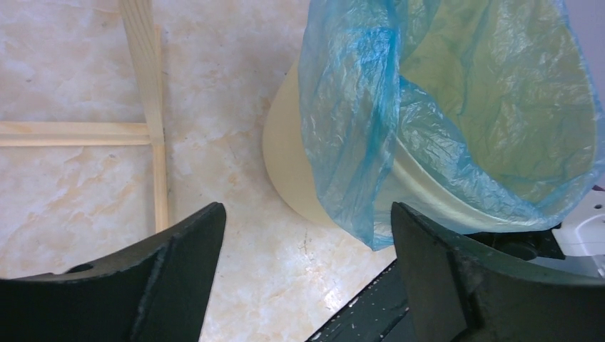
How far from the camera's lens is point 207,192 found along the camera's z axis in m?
0.357

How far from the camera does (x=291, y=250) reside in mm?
379

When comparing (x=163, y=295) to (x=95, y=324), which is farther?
(x=163, y=295)

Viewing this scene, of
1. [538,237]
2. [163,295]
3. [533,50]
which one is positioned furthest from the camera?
[538,237]

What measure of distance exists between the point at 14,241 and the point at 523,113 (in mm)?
474

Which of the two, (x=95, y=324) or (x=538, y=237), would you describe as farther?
(x=538, y=237)

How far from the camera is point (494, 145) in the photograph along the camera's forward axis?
0.914 ft

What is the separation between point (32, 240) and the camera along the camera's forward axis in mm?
285

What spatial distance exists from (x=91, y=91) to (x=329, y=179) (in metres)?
0.301

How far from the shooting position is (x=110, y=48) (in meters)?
0.350

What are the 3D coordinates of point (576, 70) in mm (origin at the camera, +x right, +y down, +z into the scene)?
(220, -83, 250)

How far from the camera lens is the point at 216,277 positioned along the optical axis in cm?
33.9

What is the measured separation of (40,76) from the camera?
0.318 metres

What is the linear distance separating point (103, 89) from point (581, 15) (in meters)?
0.707

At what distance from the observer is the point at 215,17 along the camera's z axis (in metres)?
0.412

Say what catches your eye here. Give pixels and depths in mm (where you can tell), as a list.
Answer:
- overhanging bag (349, 136): 165 mm
- bin wall (285, 163)

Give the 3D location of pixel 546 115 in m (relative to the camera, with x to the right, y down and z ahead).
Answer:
(0.202, -0.047, 0.257)

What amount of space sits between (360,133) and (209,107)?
10.75 inches
